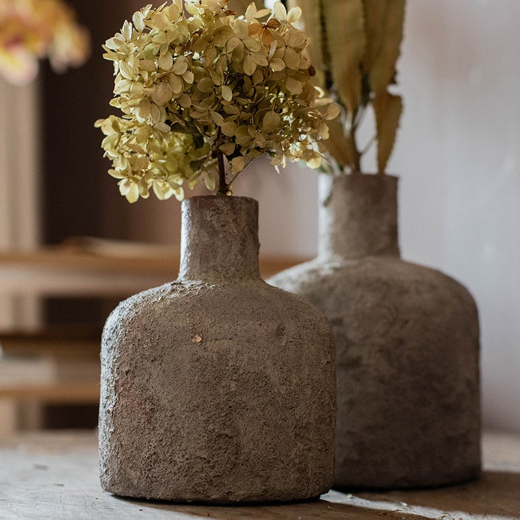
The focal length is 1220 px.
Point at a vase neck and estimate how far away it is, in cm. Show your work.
Position in the image: (357, 216)
Edge pixels: (353, 173), (361, 257)
Apparent size = sqrt((361 - 353)^2 + (257 - 173)^2) = 84 px
Physical size: about 5.9 cm
Depth = focal length * physical size / apparent size = 1220 * 5.9 / 84 = 85.7 cm
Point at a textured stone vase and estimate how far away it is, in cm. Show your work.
Position in the image: (391, 345)
Edge pixels: (344, 176), (428, 485)
Apparent size = sqrt((428 - 344)^2 + (485 - 176)^2) = 320 px
Physical size: about 21.8 cm
Depth = focal length * physical size / apparent size = 1220 * 21.8 / 320 = 83.1 cm
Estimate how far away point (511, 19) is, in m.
1.054
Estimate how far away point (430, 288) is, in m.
0.839
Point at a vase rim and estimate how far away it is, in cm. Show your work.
Position in the image: (220, 197)
Edge pixels: (184, 199), (257, 201)
Apparent size = sqrt((257 - 184)^2 + (201 - 199)^2) = 73 px
Physical size: about 4.5 cm
Depth = focal length * physical size / apparent size = 1220 * 4.5 / 73 = 75.2 cm
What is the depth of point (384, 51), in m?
0.888
